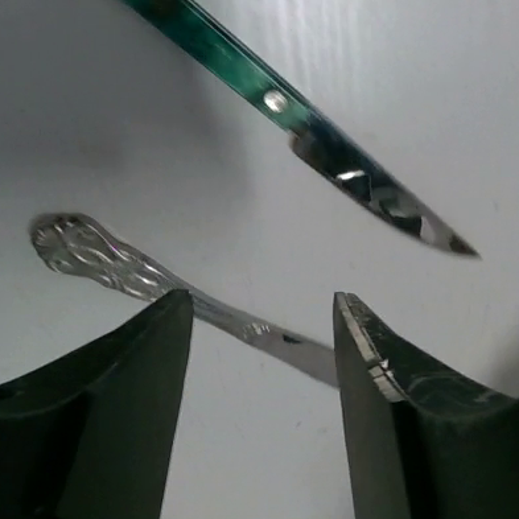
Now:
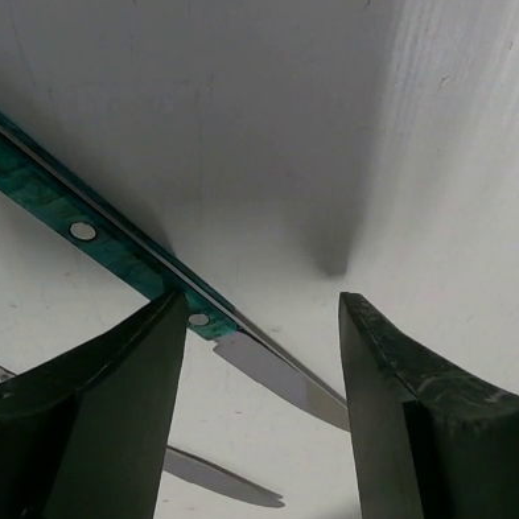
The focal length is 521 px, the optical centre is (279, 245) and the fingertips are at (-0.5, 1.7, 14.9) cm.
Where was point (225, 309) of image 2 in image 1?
[295, 99]
